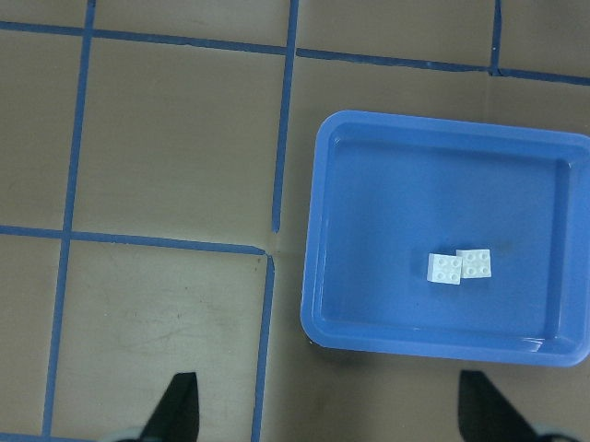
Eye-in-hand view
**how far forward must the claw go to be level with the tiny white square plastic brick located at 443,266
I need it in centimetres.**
32.6

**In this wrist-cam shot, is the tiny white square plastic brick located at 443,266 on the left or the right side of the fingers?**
right

